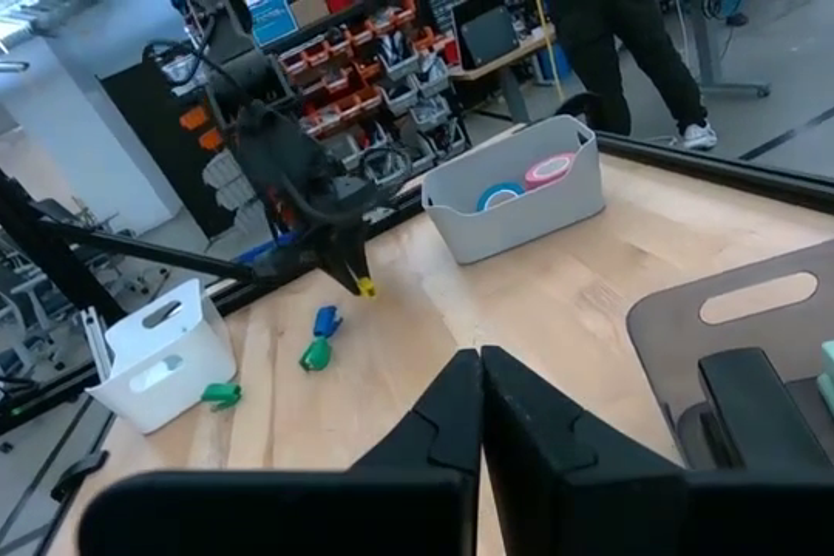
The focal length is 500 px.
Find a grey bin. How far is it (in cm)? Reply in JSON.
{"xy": [485, 232], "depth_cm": 54.1}
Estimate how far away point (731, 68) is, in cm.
309.4
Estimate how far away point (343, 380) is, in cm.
48.0
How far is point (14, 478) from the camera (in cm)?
259.3
